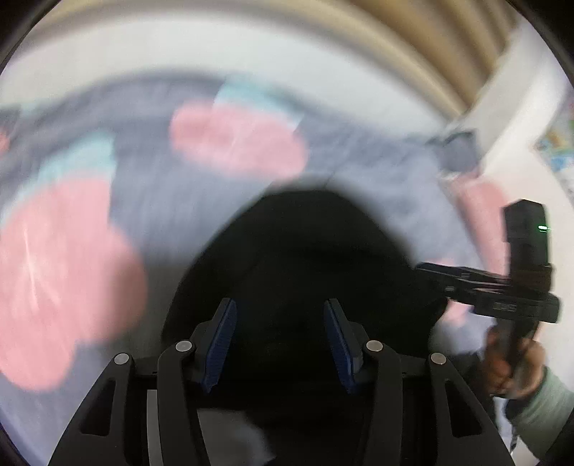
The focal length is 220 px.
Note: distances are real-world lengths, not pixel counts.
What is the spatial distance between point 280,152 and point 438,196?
1.571 feet

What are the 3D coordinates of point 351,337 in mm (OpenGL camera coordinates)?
(27, -38, -81)

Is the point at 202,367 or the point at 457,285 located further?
the point at 457,285

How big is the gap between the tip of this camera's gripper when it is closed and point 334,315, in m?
0.04

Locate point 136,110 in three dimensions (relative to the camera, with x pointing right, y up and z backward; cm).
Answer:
(-21.4, 19.3, -22.4)

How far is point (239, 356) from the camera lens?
0.461 ft

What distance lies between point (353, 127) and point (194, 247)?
0.46m

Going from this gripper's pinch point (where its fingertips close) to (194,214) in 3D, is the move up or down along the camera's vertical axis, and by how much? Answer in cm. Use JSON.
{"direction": "up", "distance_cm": 6.1}

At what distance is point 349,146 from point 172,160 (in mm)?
330

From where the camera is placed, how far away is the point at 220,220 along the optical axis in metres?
0.20

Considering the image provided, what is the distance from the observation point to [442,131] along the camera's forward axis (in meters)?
0.60

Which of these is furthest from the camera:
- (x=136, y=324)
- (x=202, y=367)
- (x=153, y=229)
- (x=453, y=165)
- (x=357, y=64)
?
(x=453, y=165)

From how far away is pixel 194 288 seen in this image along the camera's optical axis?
159 mm

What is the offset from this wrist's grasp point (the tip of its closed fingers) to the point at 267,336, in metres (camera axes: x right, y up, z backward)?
(-0.012, -0.034, -0.022)

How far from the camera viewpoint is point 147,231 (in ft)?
0.55

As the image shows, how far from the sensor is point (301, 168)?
31.1cm

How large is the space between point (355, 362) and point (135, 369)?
8.3 centimetres

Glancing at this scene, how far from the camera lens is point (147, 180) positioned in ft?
0.63

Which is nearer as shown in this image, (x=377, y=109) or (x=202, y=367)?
(x=202, y=367)

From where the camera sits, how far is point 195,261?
0.569 feet

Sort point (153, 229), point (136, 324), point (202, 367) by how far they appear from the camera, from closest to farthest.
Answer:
point (202, 367)
point (136, 324)
point (153, 229)

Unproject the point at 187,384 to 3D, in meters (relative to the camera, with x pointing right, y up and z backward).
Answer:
(-0.033, -0.048, -0.059)

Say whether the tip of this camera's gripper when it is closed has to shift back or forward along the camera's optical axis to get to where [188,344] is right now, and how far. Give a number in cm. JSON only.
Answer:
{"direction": "back", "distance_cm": 5.7}

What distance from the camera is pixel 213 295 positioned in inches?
6.29

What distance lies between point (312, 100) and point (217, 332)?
0.52 meters

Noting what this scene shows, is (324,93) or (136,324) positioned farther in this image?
(324,93)

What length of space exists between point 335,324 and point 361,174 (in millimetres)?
344
